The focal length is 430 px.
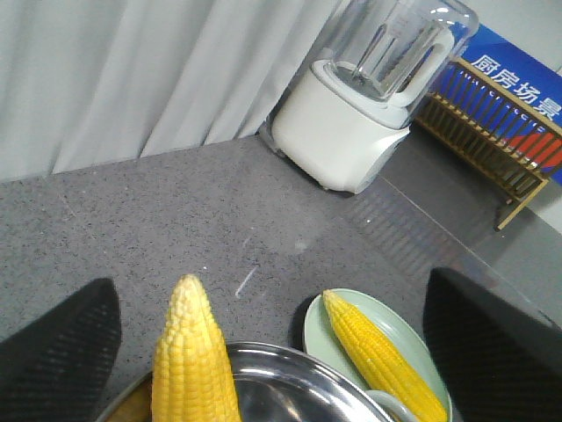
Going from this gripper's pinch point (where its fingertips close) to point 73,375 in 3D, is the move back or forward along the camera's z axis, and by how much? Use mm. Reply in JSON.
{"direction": "back", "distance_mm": 31}

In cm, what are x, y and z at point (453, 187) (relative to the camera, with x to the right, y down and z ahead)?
(46.9, -1.3, 111.8)

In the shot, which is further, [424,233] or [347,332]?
[424,233]

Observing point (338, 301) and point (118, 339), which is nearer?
point (118, 339)

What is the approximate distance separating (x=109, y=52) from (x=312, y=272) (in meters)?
0.367

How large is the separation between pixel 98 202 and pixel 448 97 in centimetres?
97.9

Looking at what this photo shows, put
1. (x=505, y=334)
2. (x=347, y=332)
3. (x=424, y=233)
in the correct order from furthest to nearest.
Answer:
1. (x=424, y=233)
2. (x=347, y=332)
3. (x=505, y=334)

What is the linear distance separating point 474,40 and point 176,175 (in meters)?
1.033

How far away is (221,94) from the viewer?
65.1 cm

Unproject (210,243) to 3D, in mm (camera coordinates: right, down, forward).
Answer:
(-74, 63, 536)

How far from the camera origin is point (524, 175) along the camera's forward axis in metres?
1.116

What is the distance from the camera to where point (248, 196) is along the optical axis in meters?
0.652

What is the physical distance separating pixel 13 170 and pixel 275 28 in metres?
0.373

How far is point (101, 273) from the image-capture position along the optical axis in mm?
430

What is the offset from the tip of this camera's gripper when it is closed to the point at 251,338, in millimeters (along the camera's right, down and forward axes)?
(-20, 124, 342)

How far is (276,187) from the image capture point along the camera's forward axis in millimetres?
709

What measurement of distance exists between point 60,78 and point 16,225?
0.491 ft

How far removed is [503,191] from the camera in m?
1.247

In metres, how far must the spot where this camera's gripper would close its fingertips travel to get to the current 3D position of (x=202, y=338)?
0.116

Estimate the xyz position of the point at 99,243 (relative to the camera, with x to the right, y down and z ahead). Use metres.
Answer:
(-0.177, 0.053, 0.454)

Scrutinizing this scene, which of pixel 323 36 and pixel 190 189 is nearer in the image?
pixel 190 189

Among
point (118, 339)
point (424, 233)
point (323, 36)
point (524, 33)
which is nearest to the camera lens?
point (118, 339)

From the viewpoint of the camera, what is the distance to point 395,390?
459 millimetres

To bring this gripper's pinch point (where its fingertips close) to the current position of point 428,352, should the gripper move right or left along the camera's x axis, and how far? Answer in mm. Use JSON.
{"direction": "right", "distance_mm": 41}

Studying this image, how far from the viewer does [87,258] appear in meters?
0.435

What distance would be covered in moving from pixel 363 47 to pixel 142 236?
47.6cm

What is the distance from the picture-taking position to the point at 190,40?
510 mm
